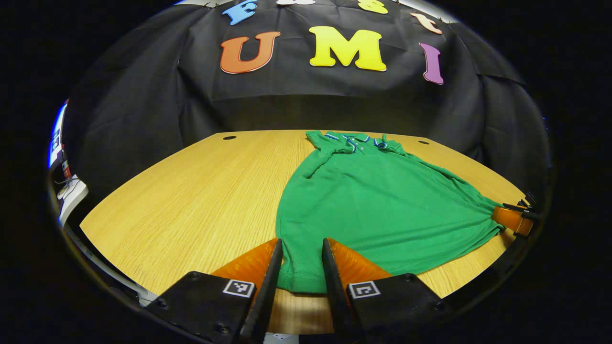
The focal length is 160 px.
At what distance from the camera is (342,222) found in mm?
174

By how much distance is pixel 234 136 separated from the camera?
1.803ft

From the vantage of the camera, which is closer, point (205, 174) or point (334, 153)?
point (205, 174)

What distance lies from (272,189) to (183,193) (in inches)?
6.76

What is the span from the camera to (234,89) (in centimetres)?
53.4

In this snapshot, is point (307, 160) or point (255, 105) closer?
point (307, 160)

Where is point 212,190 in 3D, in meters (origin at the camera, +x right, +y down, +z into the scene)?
(-0.160, 0.033, 0.227)

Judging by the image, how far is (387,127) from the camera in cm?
63.7

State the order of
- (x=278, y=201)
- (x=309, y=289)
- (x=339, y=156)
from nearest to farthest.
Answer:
(x=309, y=289) < (x=278, y=201) < (x=339, y=156)

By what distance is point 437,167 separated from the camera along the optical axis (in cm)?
26.6

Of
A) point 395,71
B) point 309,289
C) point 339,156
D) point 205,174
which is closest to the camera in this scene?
point 309,289

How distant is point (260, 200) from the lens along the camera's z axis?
21.3cm

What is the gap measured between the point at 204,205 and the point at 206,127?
0.62 m

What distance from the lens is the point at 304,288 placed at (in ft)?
0.31

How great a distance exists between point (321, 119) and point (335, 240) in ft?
1.94

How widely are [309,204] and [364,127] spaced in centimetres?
58.8

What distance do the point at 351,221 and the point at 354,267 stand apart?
0.288 ft

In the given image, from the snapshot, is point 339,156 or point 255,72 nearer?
point 339,156

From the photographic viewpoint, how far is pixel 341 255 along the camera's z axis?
108mm

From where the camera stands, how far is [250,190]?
0.23 m

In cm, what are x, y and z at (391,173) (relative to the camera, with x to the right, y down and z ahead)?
(17.5, -0.2, 27.7)

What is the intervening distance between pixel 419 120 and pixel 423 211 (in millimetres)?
724

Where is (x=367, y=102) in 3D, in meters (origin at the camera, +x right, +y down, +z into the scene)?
(0.279, -0.365, 0.580)
